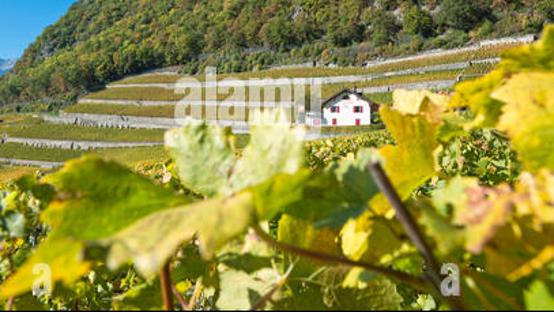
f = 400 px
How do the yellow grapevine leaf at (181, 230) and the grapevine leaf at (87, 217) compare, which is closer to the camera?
The yellow grapevine leaf.
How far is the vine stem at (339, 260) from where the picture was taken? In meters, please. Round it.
~0.30 meters.
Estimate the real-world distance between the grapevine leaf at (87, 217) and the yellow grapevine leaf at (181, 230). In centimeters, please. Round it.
~9 centimeters.
